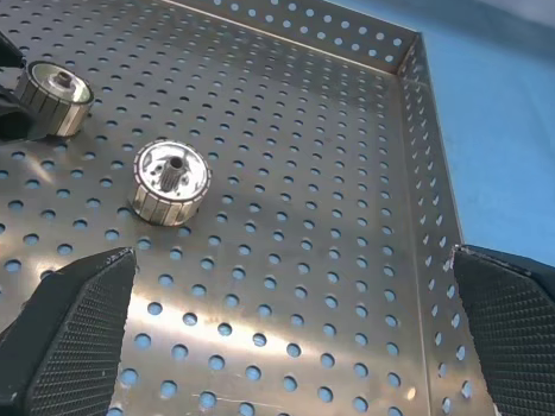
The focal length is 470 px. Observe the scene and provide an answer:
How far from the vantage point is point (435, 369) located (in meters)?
0.209

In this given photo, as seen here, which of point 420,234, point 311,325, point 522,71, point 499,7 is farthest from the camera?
point 499,7

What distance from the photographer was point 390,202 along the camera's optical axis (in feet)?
0.928

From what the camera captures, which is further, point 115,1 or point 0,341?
point 115,1

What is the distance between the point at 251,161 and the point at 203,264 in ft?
0.263

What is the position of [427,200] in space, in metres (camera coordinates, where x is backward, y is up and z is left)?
(-0.272, 0.004, -0.084)

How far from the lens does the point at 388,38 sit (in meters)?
0.384

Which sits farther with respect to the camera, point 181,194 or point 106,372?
point 181,194

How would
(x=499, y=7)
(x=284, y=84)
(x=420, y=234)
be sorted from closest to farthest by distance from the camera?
(x=420, y=234) < (x=284, y=84) < (x=499, y=7)

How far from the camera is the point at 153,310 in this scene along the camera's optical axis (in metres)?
0.190

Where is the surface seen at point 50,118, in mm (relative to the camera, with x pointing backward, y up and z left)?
(-228, 45, 114)

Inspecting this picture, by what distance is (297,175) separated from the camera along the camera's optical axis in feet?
0.900

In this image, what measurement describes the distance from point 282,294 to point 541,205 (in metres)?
0.219

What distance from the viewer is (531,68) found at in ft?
1.713

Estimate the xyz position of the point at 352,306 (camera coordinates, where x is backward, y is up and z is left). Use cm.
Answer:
(-22.0, -4.5, -3.4)

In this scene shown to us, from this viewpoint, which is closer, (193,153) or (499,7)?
(193,153)

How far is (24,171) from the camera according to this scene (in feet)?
0.713

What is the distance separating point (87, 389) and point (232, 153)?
0.679 feet

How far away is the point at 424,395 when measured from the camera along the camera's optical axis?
203mm

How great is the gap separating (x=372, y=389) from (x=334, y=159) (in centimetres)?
14.4

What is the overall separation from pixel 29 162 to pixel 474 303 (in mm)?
208

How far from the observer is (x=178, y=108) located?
11.29 inches

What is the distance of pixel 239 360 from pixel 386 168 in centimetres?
17.2
